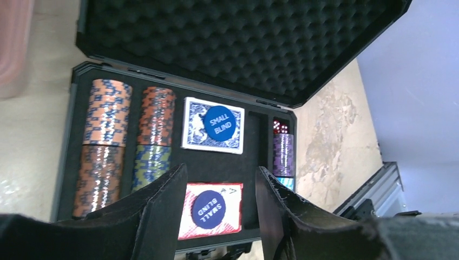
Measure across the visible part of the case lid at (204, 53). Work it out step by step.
Actual size ≈ 34.5 cm
Endpoints: (85, 53), (358, 53)
Size in the image = 358 - 85 = 273 px
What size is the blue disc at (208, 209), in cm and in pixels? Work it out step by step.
Actual size ≈ 4.5 cm
Endpoints: (200, 226), (217, 192)
Size in the image = √((217 - 200)² + (226 - 192)²) = 38 px
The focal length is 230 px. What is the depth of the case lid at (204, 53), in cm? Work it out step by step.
Depth = focal length × actual size / size in the image = 230 × 34.5 / 273 = 29.1 cm
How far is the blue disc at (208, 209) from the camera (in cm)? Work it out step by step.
Depth = focal length × actual size / size in the image = 230 × 4.5 / 38 = 27.2 cm
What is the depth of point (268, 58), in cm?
30.7
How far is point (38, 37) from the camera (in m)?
0.262
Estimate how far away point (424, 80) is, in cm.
58.9
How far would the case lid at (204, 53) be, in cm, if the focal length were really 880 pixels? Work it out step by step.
Depth = focal length × actual size / size in the image = 880 × 34.5 / 273 = 111.2 cm
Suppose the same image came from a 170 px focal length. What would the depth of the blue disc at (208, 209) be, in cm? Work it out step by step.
Depth = focal length × actual size / size in the image = 170 × 4.5 / 38 = 20.1 cm
